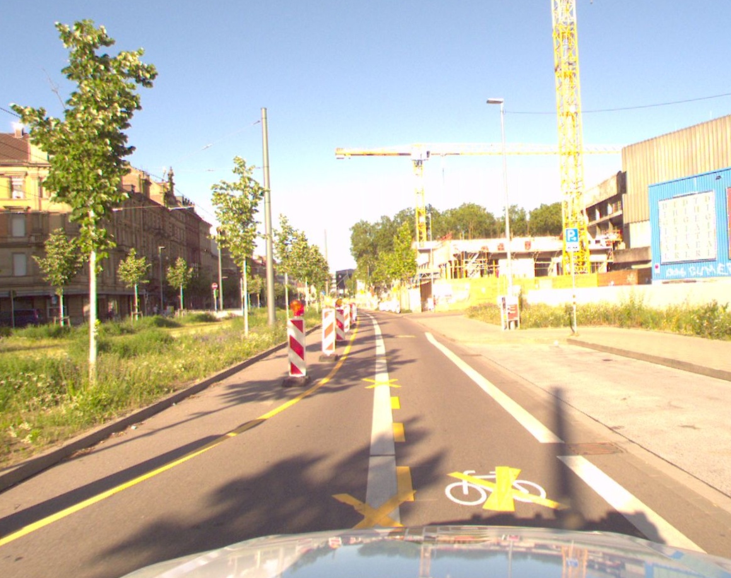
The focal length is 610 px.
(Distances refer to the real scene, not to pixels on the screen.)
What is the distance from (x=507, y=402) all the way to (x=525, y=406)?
1.18ft

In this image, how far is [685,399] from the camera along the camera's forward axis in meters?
7.75

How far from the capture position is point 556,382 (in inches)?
396

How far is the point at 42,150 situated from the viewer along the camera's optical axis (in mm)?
10932

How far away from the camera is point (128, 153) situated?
1047 centimetres

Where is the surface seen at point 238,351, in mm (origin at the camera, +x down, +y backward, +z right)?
(1582, -16159, -3153)

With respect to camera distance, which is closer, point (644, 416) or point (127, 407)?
point (644, 416)

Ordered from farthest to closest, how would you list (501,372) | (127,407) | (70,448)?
(501,372), (127,407), (70,448)

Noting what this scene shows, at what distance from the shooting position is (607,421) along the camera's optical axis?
6.97m

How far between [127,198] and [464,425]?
653 cm

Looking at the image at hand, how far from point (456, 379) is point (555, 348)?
18.7ft

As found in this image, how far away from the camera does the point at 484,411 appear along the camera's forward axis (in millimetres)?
7982

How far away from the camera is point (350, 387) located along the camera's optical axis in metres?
10.4

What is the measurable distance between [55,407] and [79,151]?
13.8 feet

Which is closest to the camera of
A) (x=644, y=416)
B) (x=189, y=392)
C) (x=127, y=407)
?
(x=644, y=416)

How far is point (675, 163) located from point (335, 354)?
58.9 metres

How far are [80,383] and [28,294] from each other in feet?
204

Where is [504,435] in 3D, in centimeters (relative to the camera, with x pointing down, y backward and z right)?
(158, -656, 154)

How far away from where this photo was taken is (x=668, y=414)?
7.00m

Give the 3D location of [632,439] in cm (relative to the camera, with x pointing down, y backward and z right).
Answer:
(154, -607, 279)

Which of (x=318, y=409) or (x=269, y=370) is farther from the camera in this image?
(x=269, y=370)

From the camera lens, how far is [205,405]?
903 centimetres

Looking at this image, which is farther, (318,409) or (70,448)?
(318,409)
